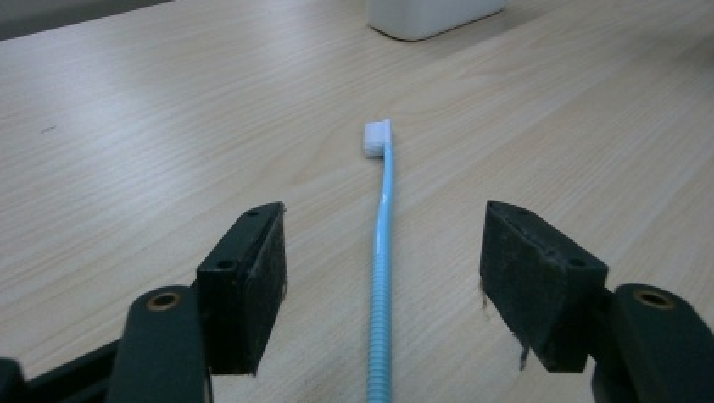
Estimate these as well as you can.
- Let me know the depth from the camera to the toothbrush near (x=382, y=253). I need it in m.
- approximately 0.157 m
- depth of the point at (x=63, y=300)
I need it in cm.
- approximately 14.9 cm
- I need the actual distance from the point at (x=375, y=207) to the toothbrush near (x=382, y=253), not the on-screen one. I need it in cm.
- approximately 3.3 cm
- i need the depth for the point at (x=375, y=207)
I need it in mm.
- approximately 184 mm
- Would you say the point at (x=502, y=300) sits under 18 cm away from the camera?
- yes
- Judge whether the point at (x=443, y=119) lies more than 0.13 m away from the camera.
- yes
